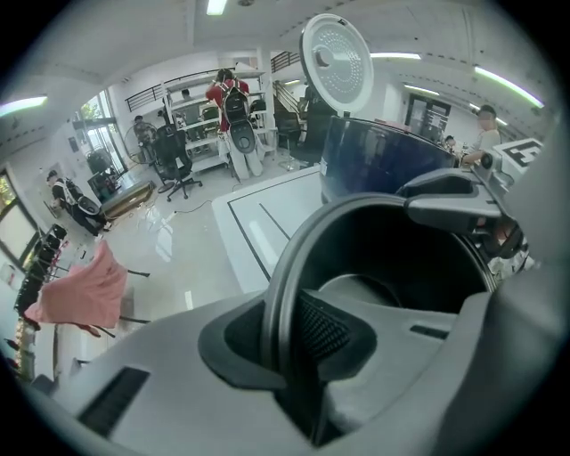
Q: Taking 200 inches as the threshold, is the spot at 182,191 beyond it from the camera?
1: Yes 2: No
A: 2
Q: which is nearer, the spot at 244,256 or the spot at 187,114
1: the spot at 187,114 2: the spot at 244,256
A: 2
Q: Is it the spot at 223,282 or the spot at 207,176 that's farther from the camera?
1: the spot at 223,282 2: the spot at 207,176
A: 2
